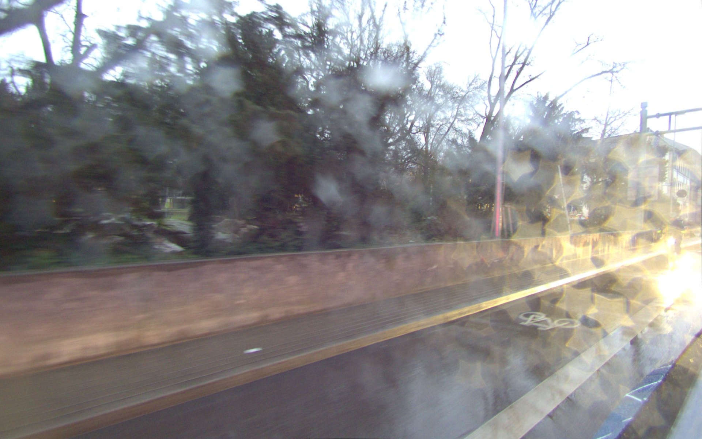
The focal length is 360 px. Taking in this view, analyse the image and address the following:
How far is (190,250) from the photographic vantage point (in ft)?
21.8

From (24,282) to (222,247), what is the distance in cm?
338

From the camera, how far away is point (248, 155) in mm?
6097

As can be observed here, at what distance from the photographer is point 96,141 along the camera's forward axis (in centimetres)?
502

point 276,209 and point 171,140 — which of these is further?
point 276,209

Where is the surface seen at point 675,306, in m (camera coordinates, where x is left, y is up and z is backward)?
(-11.07, -2.93, -12.19)

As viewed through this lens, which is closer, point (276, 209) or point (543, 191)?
point (276, 209)

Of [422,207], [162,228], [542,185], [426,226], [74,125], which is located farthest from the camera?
[542,185]

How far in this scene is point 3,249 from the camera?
3909mm

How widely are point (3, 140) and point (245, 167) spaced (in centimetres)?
290

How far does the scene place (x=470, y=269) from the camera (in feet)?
24.5

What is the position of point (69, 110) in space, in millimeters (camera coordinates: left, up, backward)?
(4029, 1469, -5278)

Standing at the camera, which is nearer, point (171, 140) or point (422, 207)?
point (171, 140)

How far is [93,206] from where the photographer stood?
17.6ft

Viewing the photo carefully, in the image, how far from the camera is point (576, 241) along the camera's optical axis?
454 inches

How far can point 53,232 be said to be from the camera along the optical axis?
515 cm

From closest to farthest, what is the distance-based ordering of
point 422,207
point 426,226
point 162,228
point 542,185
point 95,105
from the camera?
point 95,105
point 426,226
point 162,228
point 422,207
point 542,185

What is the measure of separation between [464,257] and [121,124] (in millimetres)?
6969

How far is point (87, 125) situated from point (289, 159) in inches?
113

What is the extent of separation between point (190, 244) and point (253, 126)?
2.47 metres

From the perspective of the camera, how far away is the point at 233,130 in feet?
19.3

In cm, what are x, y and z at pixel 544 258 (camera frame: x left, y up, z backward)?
(-545, -113, -995)

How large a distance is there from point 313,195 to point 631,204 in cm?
2676
